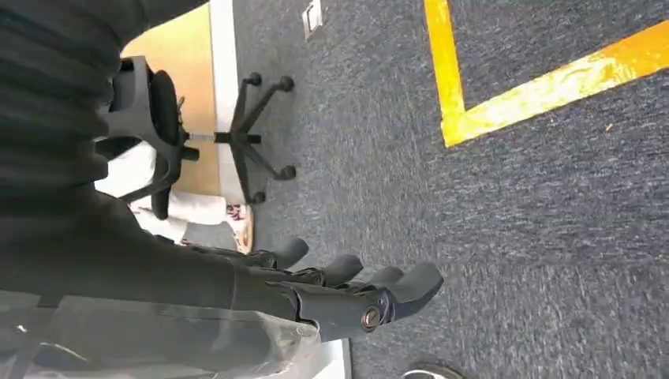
In this image, the depth of the spot at pixel (x=292, y=202) is roughly 138 centimetres.
The direct distance between the spot at pixel (x=333, y=109) and the spot at pixel (x=274, y=133) works out to 46 centimetres.
Seen from the camera, the spot at pixel (x=485, y=313) lies at a depth of 67 centimetres.
From where the picture was taken, the spot at pixel (x=498, y=354) is about 65 centimetres away.
The distance from the spot at pixel (x=161, y=62) to the spot at pixel (x=485, y=313) is 186 centimetres.
In this image, the depth of the spot at pixel (x=333, y=109) is roughly 112 centimetres.
